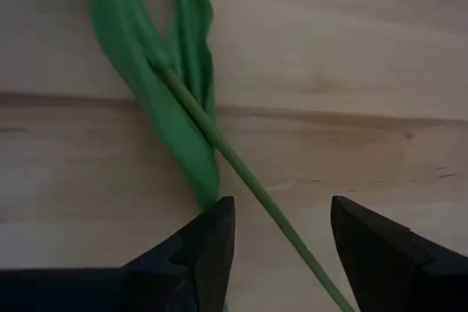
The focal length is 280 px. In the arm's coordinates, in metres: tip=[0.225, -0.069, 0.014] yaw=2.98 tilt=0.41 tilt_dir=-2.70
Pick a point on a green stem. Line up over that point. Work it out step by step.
Green stem: pixel (257, 186)
Spot straight below the gripper: (264, 193)
Offset right in the picture ≈ -0.004 m
Offset up in the picture ≈ 0.003 m
Picture right, in the arm's axes = (cos(yaw), sin(yaw)) = (cos(2.98), sin(2.98)) = (-0.987, 0.161)
Picture up, in the arm's axes = (-sin(yaw), cos(yaw)) = (-0.161, -0.987)
Move = offset right · picture right + offset up · picture up = -0.004 · (-0.987, 0.161) + 0.003 · (-0.161, -0.987) = (0.003, -0.004) m
New position = tip + move = (0.225, -0.069) + (0.003, -0.004) = (0.228, -0.073) m
Length of the move = √(0.003² + (-0.004)²) = 0.005 m
Lined up before the move (within 0.02 m)? 0.005 < 0.02, so yes
